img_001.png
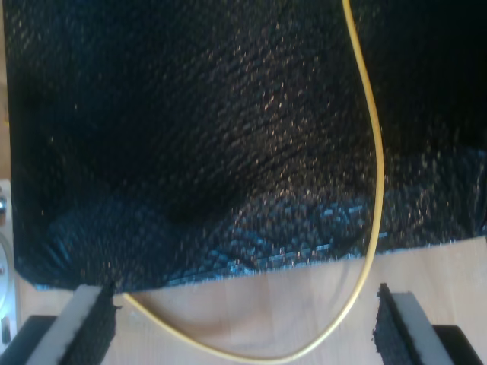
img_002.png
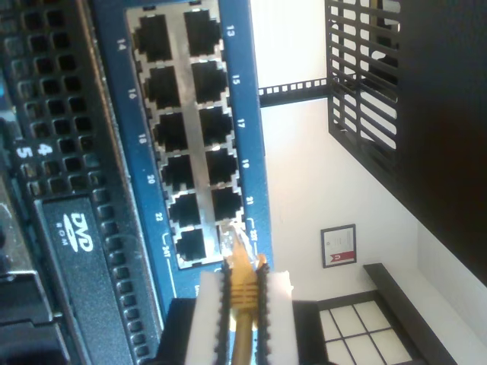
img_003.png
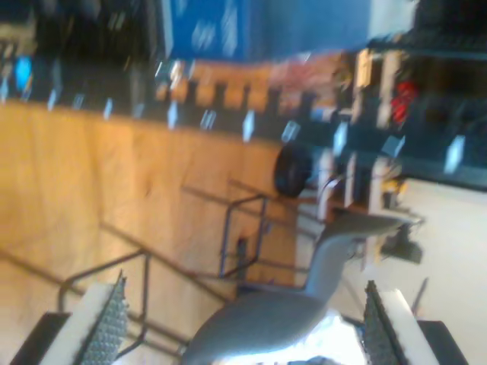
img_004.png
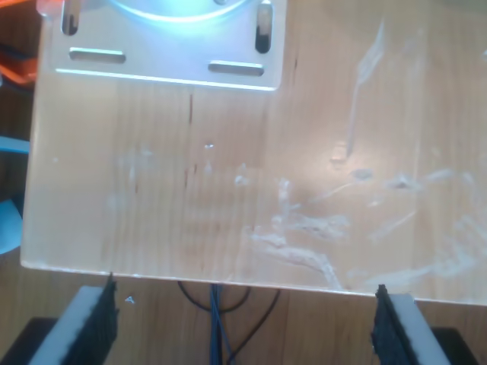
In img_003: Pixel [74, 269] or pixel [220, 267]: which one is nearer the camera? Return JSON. {"result": "pixel [74, 269]"}
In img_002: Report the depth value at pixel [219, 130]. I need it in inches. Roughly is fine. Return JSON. {"result_in": 6}
